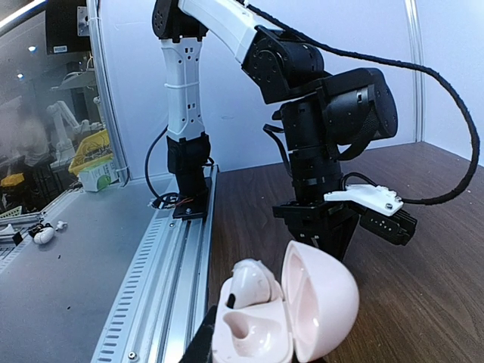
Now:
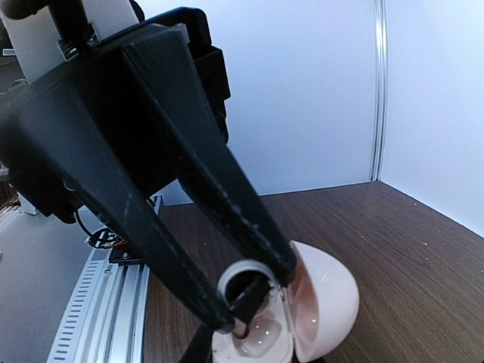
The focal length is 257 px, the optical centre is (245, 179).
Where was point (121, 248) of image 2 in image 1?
[184, 205]
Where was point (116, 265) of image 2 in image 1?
[179, 219]
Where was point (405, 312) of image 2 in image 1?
[453, 246]
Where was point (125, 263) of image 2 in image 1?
[188, 217]
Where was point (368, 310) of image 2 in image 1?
[418, 244]
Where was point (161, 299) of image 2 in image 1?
[224, 242]
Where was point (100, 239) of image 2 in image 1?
[164, 200]
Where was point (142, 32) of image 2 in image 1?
moved
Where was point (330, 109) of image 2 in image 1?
hidden
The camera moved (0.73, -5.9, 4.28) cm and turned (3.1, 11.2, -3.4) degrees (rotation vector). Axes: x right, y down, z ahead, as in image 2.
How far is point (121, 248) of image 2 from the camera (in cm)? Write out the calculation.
Match in image 1: (184, 205)
Lens distortion: too large to triangulate
Depth by eye ~ 43.0 cm
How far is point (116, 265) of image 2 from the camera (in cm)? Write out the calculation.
Match in image 1: (179, 219)
Lens distortion: too large to triangulate
Depth by eye ~ 39.5 cm
